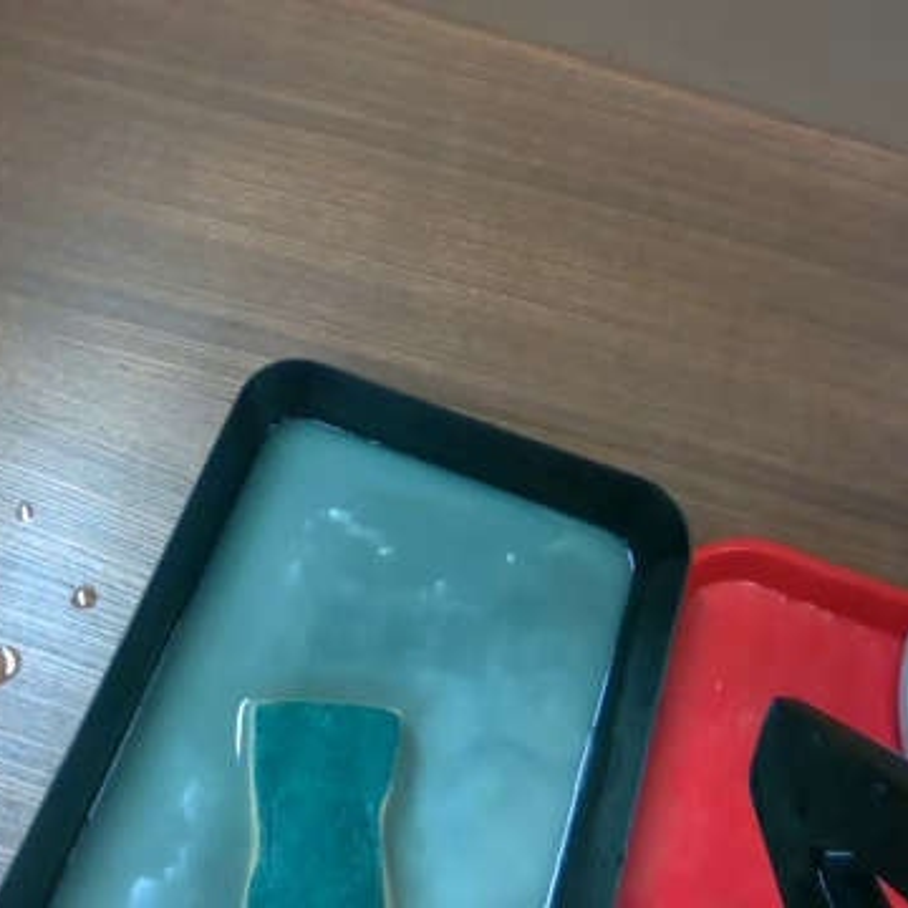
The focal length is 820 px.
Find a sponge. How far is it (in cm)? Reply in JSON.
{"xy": [326, 745], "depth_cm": 29.0}
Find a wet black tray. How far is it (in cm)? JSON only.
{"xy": [298, 389], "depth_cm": 35.4}
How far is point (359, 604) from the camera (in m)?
0.340
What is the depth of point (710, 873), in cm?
30.5
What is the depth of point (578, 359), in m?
0.397
